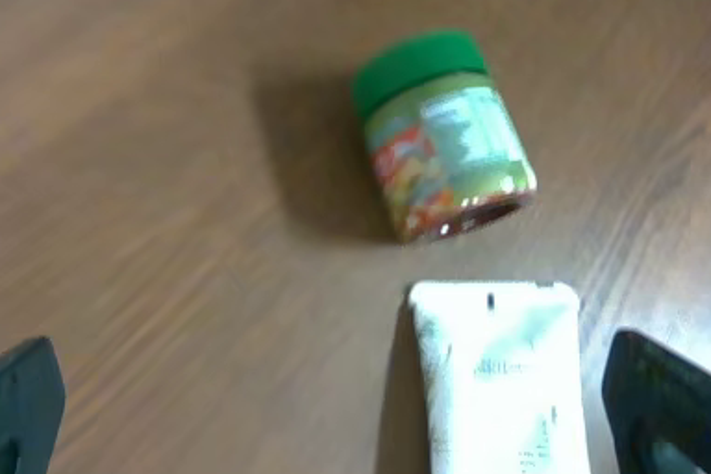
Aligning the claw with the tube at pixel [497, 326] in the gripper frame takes 7.2 cm right and 11.6 cm down.
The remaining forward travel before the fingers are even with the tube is 13.8 cm.
